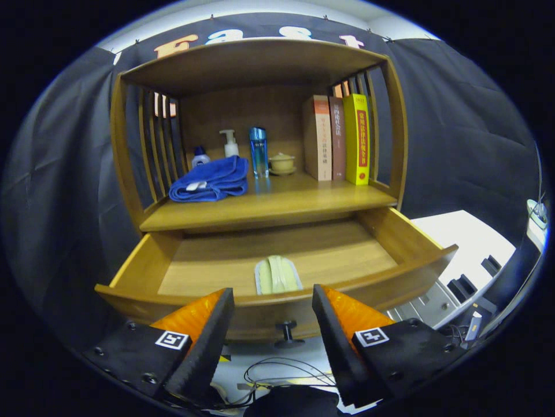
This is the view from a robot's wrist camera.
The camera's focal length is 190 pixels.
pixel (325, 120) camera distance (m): 0.45
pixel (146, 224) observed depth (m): 0.32
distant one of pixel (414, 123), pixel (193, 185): pixel (414, 123)
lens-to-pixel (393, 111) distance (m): 0.29
